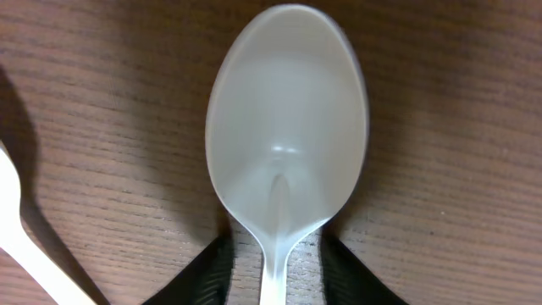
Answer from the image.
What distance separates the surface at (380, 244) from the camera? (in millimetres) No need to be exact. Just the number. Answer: 96
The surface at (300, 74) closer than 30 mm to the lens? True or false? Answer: false
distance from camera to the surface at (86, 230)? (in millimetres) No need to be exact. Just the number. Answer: 93
